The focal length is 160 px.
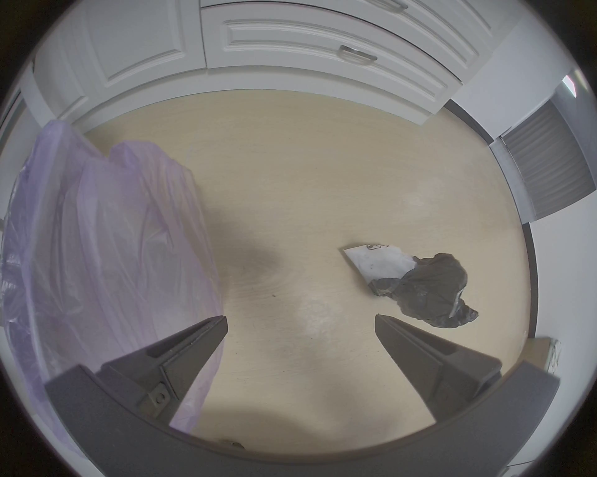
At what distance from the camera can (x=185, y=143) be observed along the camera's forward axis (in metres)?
0.289

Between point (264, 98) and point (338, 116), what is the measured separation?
21.9cm

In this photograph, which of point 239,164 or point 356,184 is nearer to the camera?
point 239,164

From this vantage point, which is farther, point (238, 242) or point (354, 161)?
point (354, 161)

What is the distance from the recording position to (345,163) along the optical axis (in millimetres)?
341

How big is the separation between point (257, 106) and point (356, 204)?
0.367 meters

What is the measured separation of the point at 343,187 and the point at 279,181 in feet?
0.435

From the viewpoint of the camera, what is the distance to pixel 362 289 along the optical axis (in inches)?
10.84

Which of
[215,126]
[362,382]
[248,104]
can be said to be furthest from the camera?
[248,104]

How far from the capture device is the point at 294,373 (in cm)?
22.0

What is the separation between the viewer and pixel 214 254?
249mm

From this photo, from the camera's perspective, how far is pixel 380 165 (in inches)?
14.32

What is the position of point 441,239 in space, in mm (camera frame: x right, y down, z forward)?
(386, 1, 346)

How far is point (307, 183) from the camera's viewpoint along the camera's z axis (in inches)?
12.21

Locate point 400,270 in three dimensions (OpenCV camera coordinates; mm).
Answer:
(150, 47, 210)

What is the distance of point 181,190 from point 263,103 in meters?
0.321

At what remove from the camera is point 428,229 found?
13.46 inches

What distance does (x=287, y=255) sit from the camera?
0.883 ft

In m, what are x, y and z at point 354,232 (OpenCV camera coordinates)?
(0.109, -0.012, 0.300)

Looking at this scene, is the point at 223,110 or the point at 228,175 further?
the point at 223,110

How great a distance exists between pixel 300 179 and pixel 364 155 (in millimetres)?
195

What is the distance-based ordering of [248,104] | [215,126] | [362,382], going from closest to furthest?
1. [362,382]
2. [215,126]
3. [248,104]

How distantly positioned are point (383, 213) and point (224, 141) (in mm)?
386
